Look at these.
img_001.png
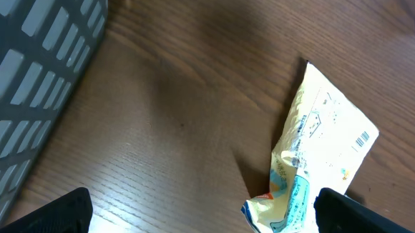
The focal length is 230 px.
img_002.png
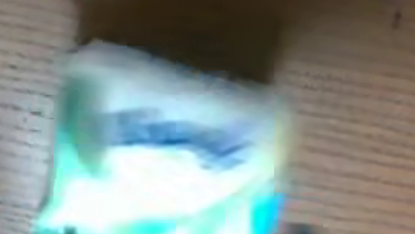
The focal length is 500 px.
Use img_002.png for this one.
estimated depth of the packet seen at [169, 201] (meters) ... 0.111
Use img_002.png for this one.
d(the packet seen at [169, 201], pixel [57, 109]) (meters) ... 0.043
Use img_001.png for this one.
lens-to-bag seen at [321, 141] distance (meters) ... 0.244
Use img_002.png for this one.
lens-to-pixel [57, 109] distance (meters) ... 0.132
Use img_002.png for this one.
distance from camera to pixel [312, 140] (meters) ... 0.140
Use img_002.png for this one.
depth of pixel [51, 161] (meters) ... 0.138
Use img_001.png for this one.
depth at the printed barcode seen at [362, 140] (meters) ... 0.268
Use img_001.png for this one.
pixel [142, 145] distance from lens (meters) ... 0.254
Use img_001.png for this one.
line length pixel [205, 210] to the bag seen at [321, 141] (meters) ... 0.147
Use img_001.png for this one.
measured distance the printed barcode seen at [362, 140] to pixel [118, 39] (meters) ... 0.299
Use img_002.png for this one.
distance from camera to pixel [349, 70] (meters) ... 0.132
